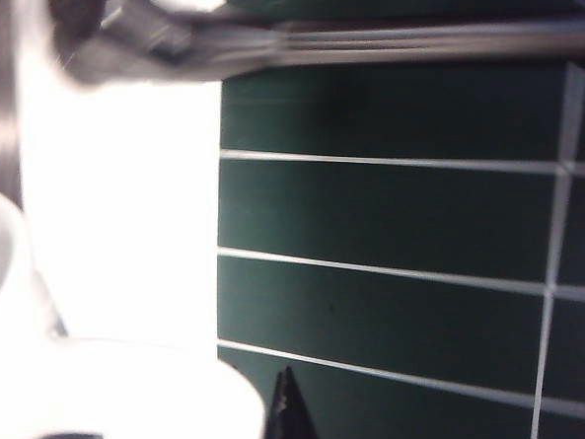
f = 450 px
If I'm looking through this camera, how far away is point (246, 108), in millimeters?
346 millimeters
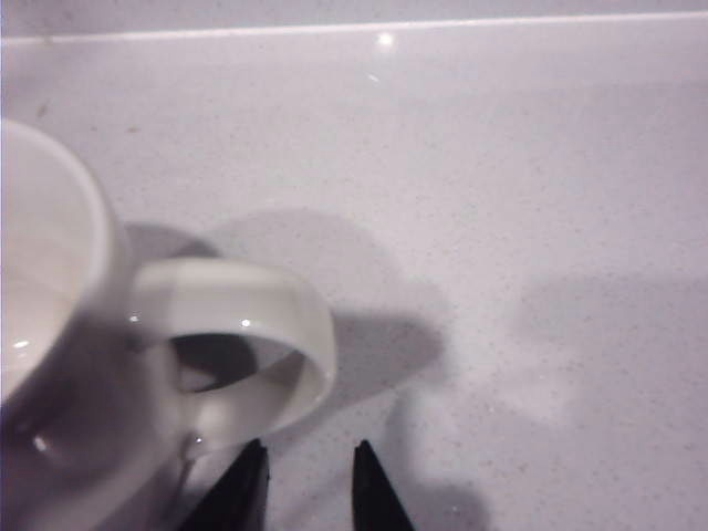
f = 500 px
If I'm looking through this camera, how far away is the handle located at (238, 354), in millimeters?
174 millimeters
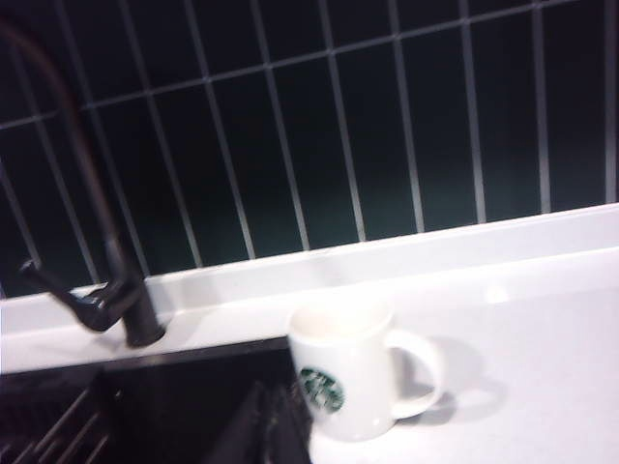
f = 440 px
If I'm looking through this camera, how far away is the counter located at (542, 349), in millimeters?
402 millimeters
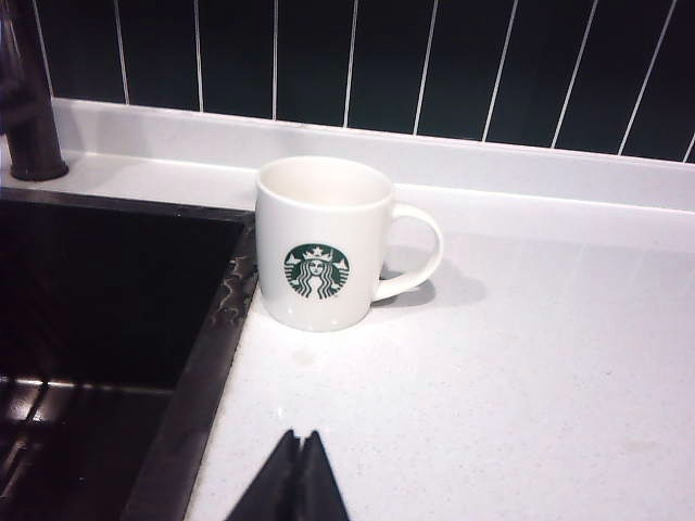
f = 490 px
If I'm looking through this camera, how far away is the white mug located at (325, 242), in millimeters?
282 millimeters
